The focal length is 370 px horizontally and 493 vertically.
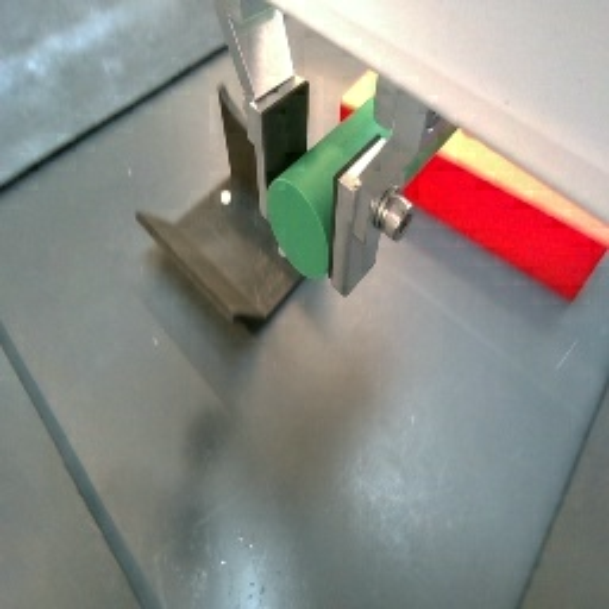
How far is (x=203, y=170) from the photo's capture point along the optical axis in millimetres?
381

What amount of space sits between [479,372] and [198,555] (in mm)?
209

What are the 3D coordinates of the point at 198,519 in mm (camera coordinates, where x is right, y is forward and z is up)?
(-61, 226, -99)

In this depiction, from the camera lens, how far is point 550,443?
0.786 ft

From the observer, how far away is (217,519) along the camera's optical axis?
0.740 ft

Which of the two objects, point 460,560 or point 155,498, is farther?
point 155,498

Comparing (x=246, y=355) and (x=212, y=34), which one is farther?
(x=212, y=34)

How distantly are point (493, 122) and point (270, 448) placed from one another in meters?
0.212

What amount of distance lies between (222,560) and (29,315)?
223mm

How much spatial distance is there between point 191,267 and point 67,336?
0.371ft

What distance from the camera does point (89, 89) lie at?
0.412 m

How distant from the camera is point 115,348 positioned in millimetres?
285

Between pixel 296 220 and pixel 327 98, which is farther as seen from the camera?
pixel 327 98

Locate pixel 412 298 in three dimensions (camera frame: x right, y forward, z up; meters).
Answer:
(0.092, 0.297, 0.003)

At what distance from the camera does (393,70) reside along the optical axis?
73 mm

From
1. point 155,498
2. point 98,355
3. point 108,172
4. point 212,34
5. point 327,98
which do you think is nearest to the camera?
point 155,498

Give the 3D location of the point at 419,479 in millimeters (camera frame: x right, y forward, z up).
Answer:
(77, 233, -83)

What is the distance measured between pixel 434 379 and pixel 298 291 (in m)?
0.115

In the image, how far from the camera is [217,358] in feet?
0.912

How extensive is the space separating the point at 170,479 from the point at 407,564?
0.493ft

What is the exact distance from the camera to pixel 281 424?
0.829 ft

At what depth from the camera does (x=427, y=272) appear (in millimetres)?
310

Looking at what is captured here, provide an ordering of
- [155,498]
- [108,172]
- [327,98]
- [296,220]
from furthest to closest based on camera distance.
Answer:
[327,98] → [108,172] → [155,498] → [296,220]
